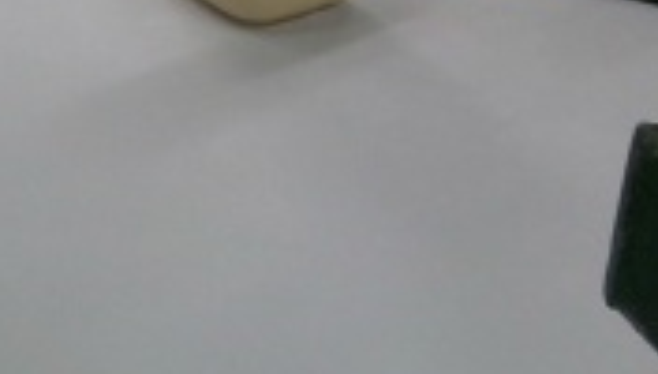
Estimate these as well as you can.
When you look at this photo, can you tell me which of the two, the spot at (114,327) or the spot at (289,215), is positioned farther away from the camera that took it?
The spot at (289,215)
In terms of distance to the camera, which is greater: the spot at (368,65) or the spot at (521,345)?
The spot at (368,65)
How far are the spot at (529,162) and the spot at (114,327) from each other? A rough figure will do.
7 in
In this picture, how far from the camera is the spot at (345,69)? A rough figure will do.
14 in
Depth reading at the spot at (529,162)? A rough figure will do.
13 in
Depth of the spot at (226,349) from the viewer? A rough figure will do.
9 in
